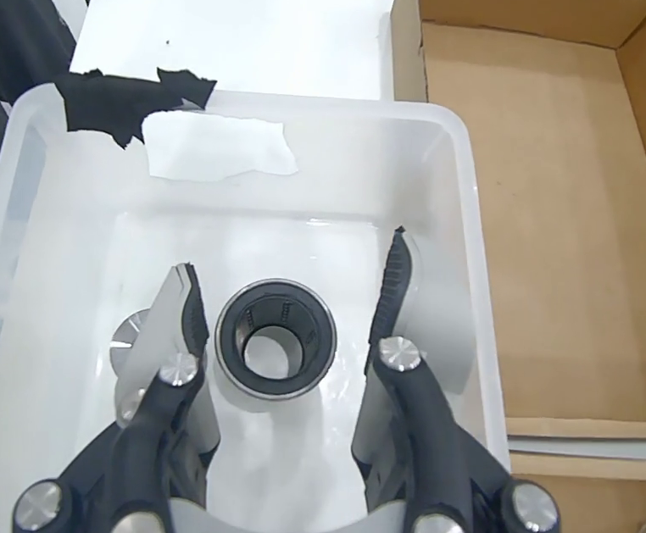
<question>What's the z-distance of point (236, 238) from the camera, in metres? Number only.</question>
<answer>0.258</answer>
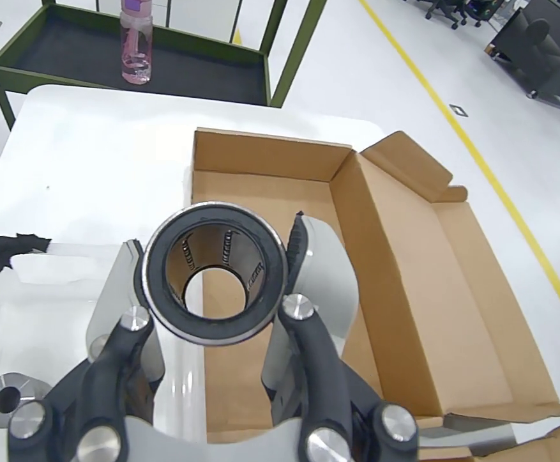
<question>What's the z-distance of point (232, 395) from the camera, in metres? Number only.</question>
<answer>0.280</answer>
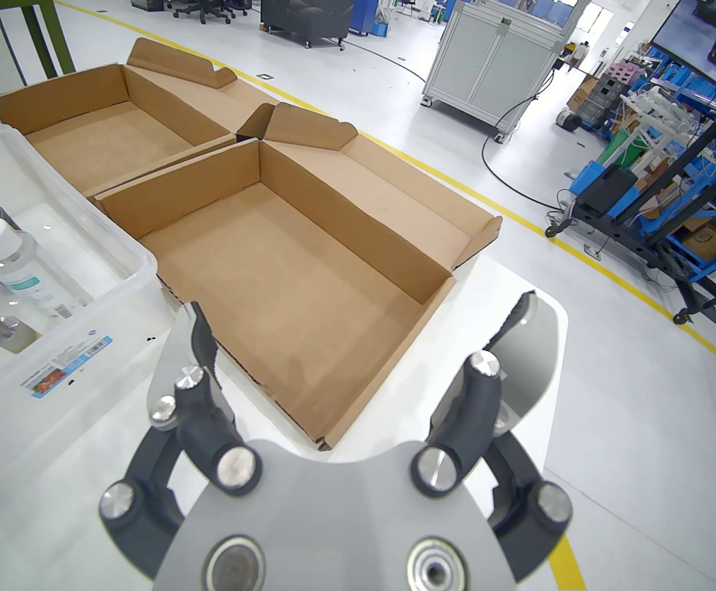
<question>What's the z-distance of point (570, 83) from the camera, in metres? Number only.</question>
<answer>4.169</answer>
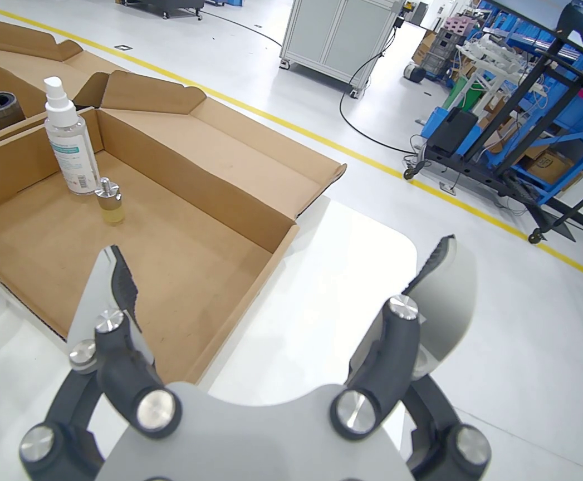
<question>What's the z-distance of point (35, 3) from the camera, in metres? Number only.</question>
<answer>2.190</answer>
